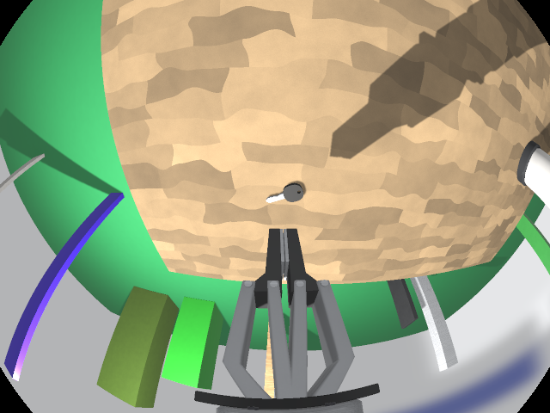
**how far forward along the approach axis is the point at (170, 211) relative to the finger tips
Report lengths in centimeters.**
7.8 cm

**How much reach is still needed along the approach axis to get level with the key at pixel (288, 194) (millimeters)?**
66 mm

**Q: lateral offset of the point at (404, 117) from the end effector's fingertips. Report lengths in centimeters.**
Right 12.5 cm

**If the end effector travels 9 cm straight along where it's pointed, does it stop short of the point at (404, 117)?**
No

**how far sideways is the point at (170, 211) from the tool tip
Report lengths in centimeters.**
Left 14.6 cm

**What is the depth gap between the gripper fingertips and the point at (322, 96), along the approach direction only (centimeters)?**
6.6 cm

